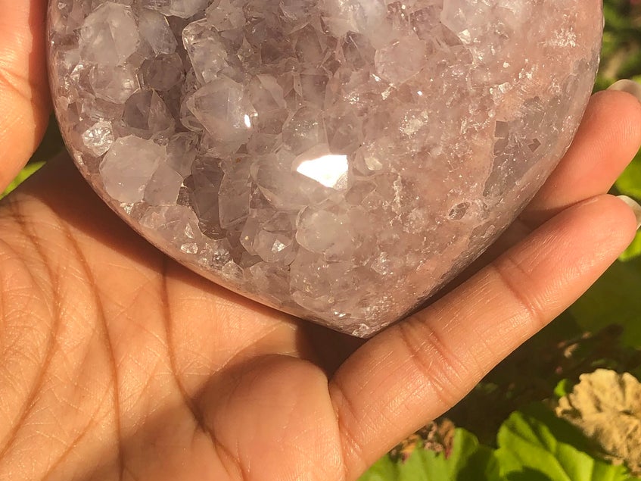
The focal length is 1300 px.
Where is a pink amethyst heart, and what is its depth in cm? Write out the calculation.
Location: (324, 70)
Edges: (53, 78), (595, 60)
Apparent span = sqrt((595 - 53)^2 + (78 - 60)^2) = 542 px
True span: about 10.1 cm
Depth = focal length * true span / apparent span = 1300 * 10.1 / 542 = 24.2 cm
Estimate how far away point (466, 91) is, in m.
0.238
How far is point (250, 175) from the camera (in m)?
0.238
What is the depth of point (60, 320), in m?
0.258
